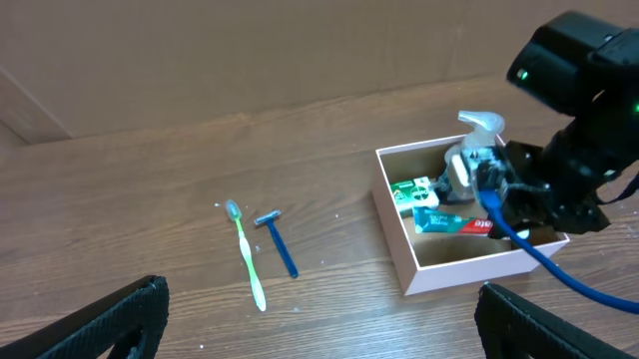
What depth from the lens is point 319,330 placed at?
0.431 m

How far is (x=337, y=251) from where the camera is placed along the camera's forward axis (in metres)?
0.496

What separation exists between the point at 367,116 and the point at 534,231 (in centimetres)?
36.4

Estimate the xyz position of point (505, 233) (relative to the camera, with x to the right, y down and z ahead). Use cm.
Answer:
(19.2, 5.5, 33.3)

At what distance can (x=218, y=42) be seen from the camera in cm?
56.5

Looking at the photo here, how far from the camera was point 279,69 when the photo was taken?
62.9 cm

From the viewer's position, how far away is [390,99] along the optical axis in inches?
27.33

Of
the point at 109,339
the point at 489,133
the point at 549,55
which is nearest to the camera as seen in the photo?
the point at 109,339

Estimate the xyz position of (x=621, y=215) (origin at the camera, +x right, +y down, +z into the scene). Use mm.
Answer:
(469, 55, 500)

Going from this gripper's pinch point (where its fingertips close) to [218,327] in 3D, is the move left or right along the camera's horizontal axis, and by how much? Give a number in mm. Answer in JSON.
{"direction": "left", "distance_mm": 139}

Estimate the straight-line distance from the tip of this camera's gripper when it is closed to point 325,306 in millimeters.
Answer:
381

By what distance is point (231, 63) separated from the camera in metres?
0.603

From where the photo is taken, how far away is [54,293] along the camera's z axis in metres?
0.486

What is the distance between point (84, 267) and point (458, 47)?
784 mm

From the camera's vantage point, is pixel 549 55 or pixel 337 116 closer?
pixel 549 55

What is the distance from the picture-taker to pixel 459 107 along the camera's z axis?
665 mm

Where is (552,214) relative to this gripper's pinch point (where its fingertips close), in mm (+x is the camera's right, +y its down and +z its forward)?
(217, -2, 204)

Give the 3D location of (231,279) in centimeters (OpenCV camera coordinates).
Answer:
(-13.3, 14.8, 48.1)

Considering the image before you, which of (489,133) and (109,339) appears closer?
(109,339)

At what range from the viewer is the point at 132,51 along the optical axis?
0.555 m

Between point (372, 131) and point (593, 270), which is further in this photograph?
point (372, 131)

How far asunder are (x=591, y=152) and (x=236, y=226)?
1.519ft

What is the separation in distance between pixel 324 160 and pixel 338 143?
0.050 meters

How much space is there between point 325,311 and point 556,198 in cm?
30.5

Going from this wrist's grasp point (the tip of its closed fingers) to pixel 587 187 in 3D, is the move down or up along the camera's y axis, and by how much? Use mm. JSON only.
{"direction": "up", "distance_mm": 27}

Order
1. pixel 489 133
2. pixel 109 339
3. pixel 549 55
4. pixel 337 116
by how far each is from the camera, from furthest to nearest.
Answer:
pixel 337 116, pixel 489 133, pixel 549 55, pixel 109 339

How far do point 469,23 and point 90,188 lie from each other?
0.782m
